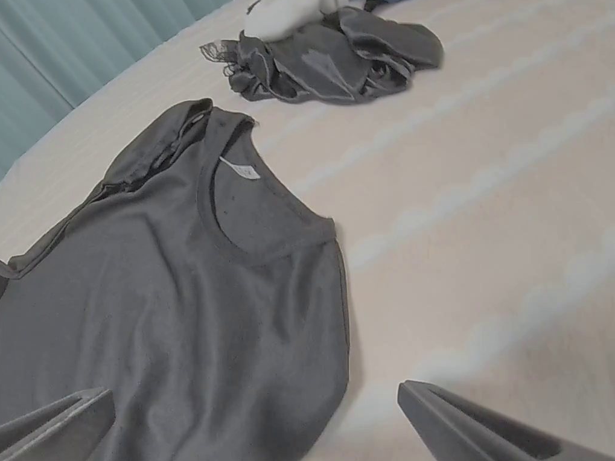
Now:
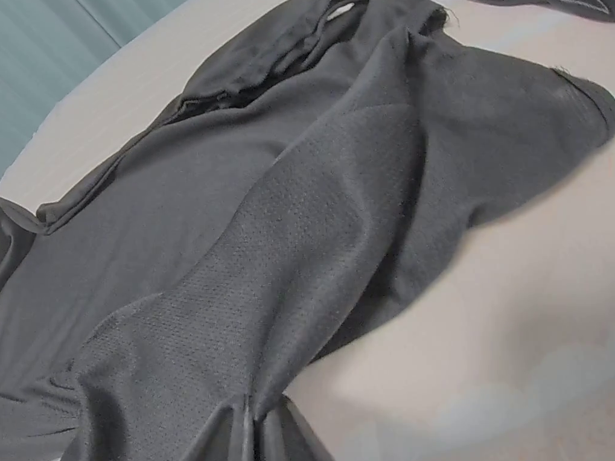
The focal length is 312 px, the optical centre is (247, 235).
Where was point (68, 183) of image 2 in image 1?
[31, 240]
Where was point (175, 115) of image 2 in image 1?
[99, 194]
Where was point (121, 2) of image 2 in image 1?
[72, 66]
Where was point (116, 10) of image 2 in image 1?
[68, 73]
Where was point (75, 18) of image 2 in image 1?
[31, 81]
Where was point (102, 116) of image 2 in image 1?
[56, 184]
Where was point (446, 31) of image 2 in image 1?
[251, 132]
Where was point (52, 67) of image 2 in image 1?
[11, 126]
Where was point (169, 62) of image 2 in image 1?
[105, 140]
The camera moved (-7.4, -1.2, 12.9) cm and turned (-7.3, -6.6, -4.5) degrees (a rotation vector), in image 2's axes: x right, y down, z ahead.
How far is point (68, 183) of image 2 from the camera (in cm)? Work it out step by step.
In image 1: (31, 240)
Lens distortion: too large to triangulate
Estimated depth ≈ 35.3 cm
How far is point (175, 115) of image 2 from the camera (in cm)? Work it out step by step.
In image 1: (99, 194)
Lens distortion: too large to triangulate
Estimated depth ≈ 23.9 cm
